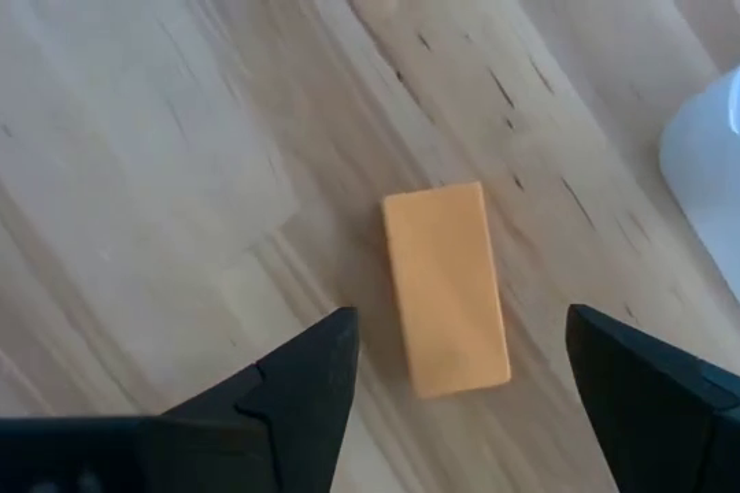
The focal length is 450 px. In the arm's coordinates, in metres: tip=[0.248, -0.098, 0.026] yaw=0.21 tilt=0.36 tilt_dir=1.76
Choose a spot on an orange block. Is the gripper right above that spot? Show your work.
Orange block: pixel (436, 218)
Where the gripper would land: (459, 309)
Error right in the picture ≈ -0.008 m
Error up in the picture ≈ 0.027 m
Picture right, in the arm's axes = (cos(yaw), sin(yaw)) = (cos(0.21), sin(0.21)) = (0.978, 0.208)
Picture up, in the arm's axes = (-sin(yaw), cos(yaw)) = (-0.208, 0.978)
Move = error right × picture right + error up × picture up = -0.008 × (0.978, 0.208) + 0.027 × (-0.208, 0.978) = (-0.013, 0.025) m
Goal = tip + move = (0.248, -0.098) + (-0.013, 0.025) = (0.235, -0.073) m
Length of the move = √((-0.013)² + 0.025²) = 0.028 m
Lined up (within 0.02 m)? 0.028 ≥ 0.02, so no
